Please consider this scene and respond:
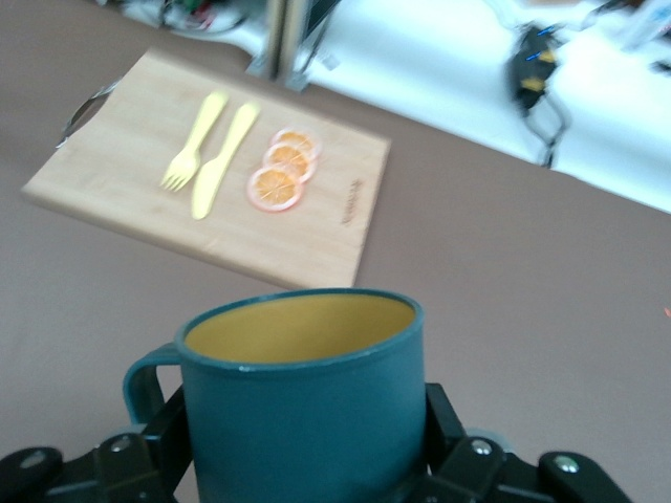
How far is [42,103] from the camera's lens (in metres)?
0.45

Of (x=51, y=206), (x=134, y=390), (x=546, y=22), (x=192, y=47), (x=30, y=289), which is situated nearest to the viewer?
(x=134, y=390)

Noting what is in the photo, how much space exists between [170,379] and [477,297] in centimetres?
32.8

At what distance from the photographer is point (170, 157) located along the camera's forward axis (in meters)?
0.44

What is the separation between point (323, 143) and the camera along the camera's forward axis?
50.2cm

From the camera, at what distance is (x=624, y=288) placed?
0.52 metres

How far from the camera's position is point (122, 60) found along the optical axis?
516mm

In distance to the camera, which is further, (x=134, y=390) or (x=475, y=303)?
(x=475, y=303)

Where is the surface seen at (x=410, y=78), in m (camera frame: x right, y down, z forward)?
(0.116, -0.288, 0.655)

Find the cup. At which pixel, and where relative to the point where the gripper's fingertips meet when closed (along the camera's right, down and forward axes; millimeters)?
(309,403), offset (4, -29, -73)

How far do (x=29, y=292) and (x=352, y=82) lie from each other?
49.1cm

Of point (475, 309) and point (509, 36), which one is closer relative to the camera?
point (475, 309)

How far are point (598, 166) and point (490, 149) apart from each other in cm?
20.4

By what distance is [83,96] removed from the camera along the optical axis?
1.547ft

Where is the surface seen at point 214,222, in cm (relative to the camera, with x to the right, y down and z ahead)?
(-12.6, -3.4, 41.1)

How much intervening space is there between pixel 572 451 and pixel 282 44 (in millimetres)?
563

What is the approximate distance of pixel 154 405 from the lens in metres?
0.14

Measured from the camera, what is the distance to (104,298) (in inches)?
14.32
